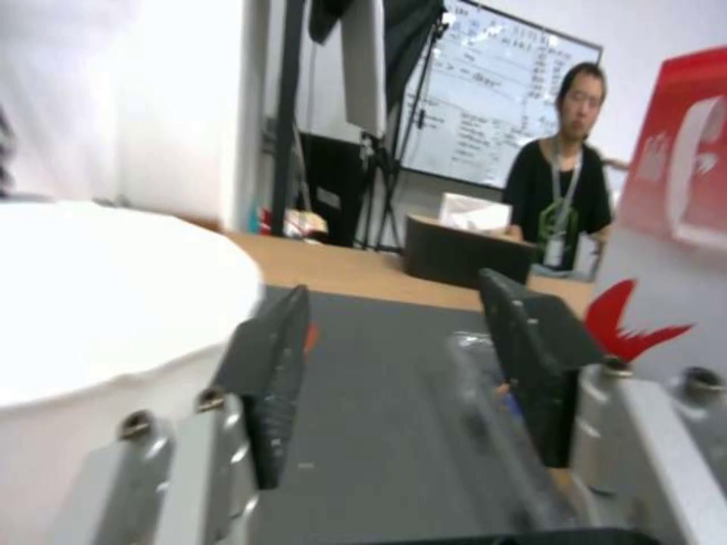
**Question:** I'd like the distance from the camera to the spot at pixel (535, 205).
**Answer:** 1.855 metres

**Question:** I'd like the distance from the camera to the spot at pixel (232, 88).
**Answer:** 0.626 metres

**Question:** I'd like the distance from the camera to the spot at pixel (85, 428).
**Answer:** 0.139 metres

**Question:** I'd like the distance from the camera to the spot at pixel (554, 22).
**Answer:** 2.522 metres

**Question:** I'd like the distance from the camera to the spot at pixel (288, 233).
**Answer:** 1.145 metres

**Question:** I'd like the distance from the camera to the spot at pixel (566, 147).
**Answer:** 1.815 metres

